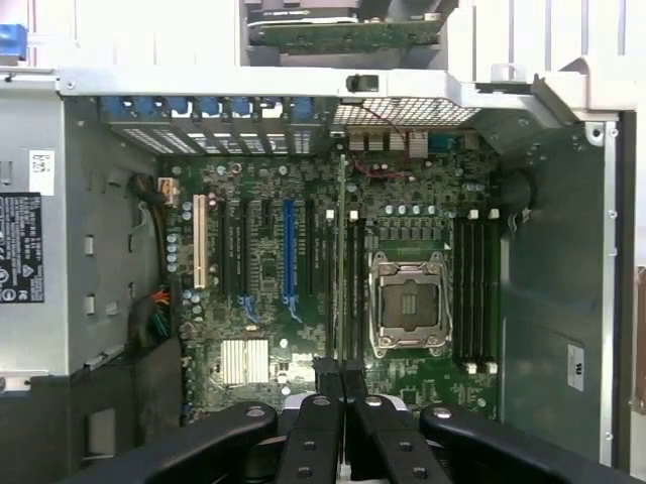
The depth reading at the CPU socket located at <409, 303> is 38cm.
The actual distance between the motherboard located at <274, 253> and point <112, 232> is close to 14cm.
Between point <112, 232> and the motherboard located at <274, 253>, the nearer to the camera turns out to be point <112, 232>.
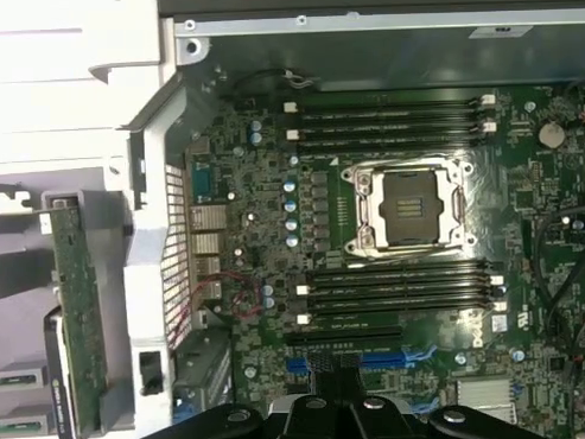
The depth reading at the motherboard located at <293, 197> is 36cm.
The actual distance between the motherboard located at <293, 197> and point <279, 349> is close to 12cm.
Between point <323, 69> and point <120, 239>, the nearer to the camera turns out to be point <323, 69>.
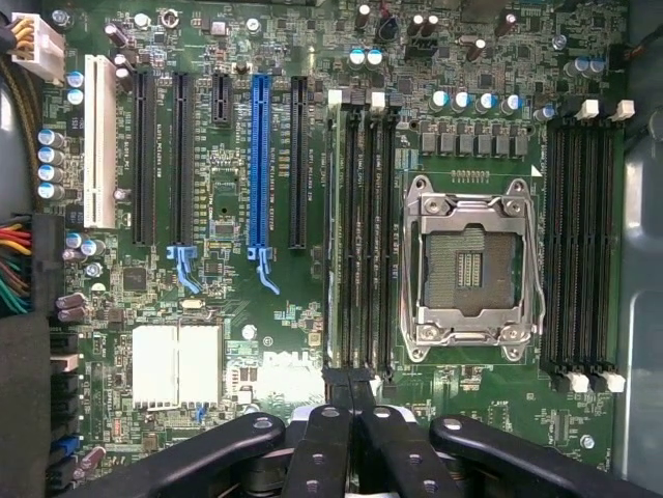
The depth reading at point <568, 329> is 23cm.
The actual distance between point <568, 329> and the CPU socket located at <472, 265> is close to 7cm.
